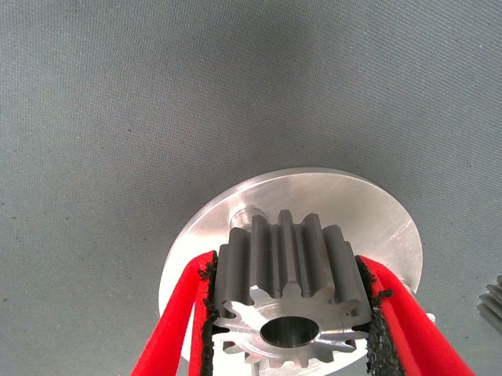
For a 51 mm opening, is the small silvery toothed gear @ (292,303) narrow enough?
[1] No
[2] Yes
Answer: 2
Which object has the greater depth, the small silvery toothed gear @ (292,303) or the disc?
[1] the disc
[2] the small silvery toothed gear
Answer: 1
